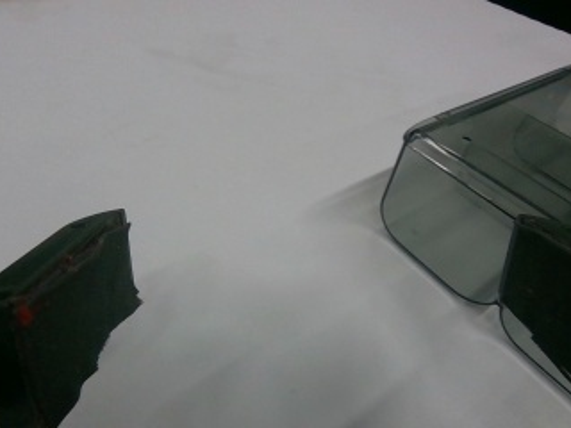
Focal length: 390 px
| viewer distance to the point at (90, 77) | 23.2 cm |
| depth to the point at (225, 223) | 16.4 cm |
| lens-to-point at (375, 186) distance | 19.6 cm |
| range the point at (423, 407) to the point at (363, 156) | 13.1 cm |
